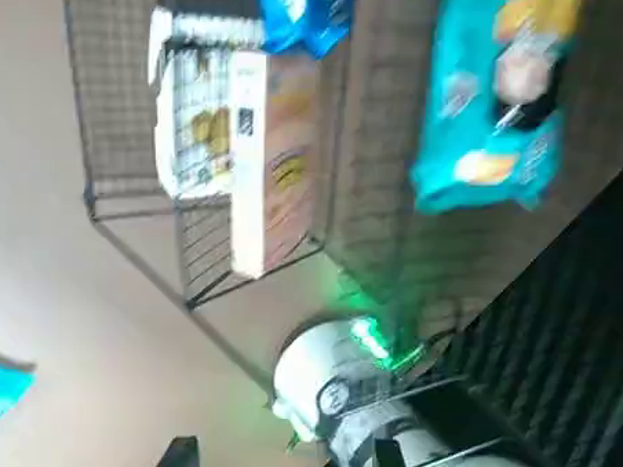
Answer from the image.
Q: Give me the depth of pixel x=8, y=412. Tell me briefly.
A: 57.8 cm from the camera.
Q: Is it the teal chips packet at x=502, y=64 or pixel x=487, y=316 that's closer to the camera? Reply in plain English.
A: The teal chips packet at x=502, y=64, by the look of it.
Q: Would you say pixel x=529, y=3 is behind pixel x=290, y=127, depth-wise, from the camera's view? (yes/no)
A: No
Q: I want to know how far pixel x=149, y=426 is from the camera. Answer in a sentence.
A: The camera is 66.8 cm from pixel x=149, y=426.
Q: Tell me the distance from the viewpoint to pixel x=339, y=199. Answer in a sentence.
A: The depth is 64.7 cm.
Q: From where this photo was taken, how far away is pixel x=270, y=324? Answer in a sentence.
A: Its depth is about 68.2 cm.
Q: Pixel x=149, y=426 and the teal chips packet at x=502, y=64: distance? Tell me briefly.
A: ~63.5 cm
